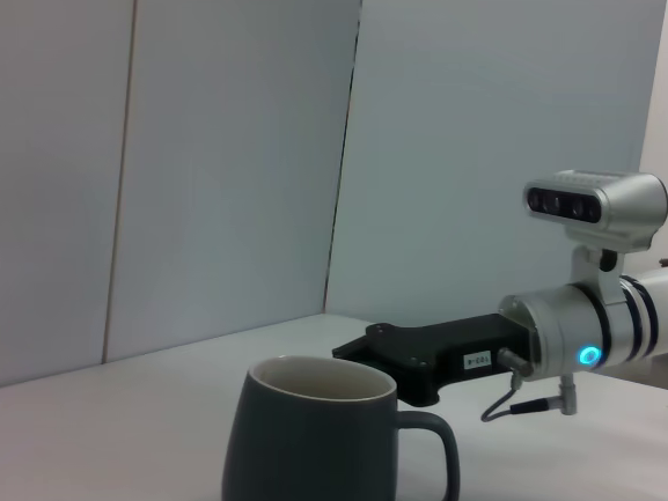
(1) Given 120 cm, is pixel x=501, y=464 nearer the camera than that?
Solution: yes
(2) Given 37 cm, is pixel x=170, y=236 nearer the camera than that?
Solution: no
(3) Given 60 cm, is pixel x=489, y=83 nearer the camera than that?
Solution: no
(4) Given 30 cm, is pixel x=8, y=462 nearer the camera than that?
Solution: no
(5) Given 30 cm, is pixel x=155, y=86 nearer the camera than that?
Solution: no
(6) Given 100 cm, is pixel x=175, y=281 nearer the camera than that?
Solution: yes
